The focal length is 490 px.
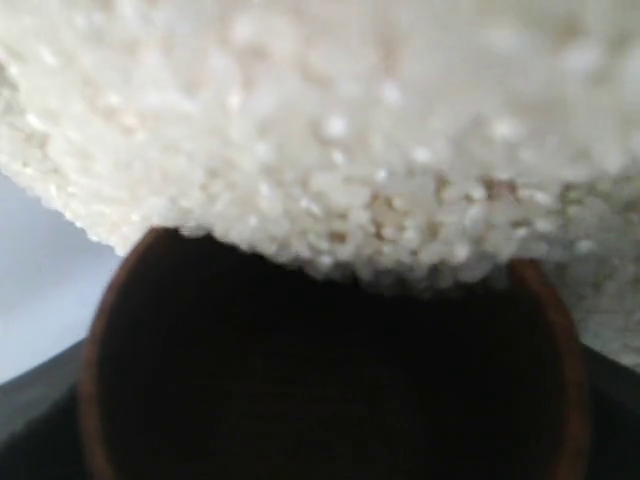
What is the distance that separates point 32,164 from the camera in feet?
0.355

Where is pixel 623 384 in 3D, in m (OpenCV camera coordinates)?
(0.043, 0.023, 0.070)

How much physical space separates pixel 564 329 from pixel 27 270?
562 millimetres

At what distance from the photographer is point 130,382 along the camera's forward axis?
79 mm

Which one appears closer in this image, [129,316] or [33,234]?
[129,316]

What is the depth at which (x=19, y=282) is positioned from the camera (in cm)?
51.5

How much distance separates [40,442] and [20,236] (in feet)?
1.733

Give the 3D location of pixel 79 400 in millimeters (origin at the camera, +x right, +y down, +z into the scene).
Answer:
(-33, 25, 68)

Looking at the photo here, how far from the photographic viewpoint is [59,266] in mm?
535

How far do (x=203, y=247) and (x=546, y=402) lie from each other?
0.063 meters

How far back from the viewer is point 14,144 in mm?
103

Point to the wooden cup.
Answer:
[330, 390]

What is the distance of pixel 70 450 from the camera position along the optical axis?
0.227 ft

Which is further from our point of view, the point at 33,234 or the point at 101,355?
the point at 33,234

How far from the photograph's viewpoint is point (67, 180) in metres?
0.107

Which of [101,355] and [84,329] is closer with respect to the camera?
[101,355]

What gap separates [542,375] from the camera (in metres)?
0.074
